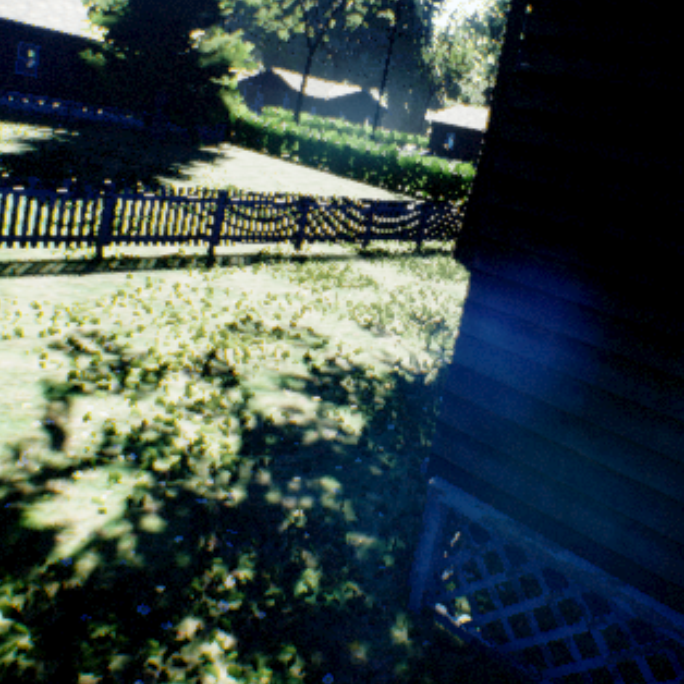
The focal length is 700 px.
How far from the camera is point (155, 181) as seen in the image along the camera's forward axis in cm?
2294

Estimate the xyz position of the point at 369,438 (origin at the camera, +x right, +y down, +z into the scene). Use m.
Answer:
(0.34, 1.02, 8.12)

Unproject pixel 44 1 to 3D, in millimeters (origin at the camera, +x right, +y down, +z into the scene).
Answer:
(-15882, -18300, 36456)

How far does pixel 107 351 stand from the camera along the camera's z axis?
925cm

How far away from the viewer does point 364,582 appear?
587 centimetres

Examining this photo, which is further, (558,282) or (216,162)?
(216,162)

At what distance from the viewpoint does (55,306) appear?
10.3 meters

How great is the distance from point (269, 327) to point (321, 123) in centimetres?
6500

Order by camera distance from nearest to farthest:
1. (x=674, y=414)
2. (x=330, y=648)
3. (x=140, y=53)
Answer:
(x=674, y=414) < (x=330, y=648) < (x=140, y=53)

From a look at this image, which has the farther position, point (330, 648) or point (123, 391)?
point (123, 391)

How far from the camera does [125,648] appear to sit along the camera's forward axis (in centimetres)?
489

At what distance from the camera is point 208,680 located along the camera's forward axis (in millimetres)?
4795

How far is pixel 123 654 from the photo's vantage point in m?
4.89

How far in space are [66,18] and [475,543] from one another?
38683 millimetres

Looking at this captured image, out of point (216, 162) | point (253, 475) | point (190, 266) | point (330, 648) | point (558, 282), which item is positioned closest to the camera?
point (558, 282)

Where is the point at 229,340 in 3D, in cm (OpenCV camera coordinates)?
(-157, -9, 1037)

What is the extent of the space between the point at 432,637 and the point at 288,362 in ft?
16.7

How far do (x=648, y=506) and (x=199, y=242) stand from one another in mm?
12052

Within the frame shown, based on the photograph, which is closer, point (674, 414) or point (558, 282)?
point (674, 414)

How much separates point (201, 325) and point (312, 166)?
1214 inches

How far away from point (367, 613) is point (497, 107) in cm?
1566

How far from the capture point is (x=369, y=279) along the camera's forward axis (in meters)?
15.5

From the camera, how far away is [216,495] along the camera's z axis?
667cm
